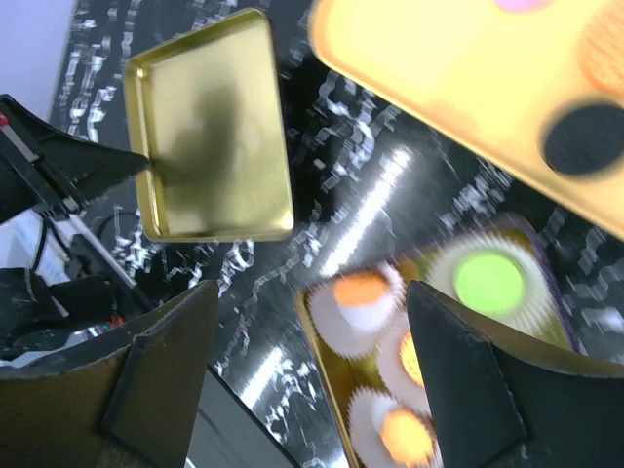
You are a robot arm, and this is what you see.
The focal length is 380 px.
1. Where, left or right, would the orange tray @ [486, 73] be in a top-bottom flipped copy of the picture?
Right.
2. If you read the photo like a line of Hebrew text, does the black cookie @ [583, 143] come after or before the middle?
Before.
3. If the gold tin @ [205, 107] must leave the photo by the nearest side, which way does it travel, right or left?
Left.
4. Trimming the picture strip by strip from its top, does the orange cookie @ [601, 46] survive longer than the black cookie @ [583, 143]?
No.
